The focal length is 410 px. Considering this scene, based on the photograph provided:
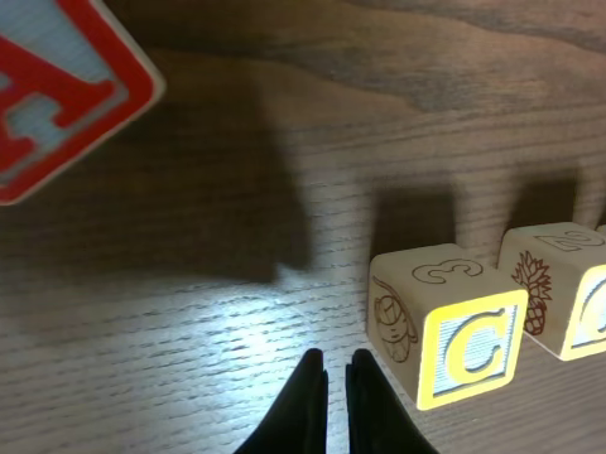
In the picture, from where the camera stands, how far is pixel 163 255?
9.9cm

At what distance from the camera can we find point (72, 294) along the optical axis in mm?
97

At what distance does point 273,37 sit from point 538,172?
90mm

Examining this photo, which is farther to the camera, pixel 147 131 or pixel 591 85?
pixel 591 85

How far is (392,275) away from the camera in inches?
4.16

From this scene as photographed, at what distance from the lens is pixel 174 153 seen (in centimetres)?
9.3

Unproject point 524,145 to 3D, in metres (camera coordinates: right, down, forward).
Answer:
(0.066, -0.024, 0.117)

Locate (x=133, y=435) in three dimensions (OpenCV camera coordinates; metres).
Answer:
(-0.046, 0.056, 0.113)

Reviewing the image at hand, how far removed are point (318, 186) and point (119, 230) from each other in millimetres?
47

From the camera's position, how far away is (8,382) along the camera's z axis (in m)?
0.100

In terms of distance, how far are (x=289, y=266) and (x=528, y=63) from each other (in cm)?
8.7

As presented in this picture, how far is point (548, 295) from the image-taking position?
110mm

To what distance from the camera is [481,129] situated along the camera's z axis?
0.112 meters

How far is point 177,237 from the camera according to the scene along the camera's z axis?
0.099 m

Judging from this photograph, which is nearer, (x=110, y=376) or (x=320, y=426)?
(x=320, y=426)

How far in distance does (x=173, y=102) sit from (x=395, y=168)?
0.057 m

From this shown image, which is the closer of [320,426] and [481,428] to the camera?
[320,426]

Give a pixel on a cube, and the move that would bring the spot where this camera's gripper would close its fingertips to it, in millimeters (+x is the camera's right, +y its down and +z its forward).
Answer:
(17, 88), offset (-43, -52, -39)
